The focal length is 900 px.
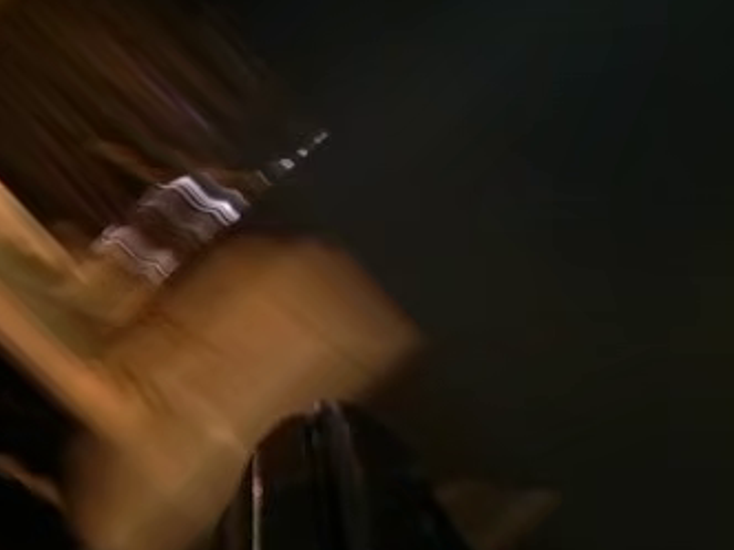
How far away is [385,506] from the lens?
86 mm

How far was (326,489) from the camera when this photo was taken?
89 mm

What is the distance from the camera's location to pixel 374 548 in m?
0.080

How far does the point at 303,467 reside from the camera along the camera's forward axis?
0.305 ft
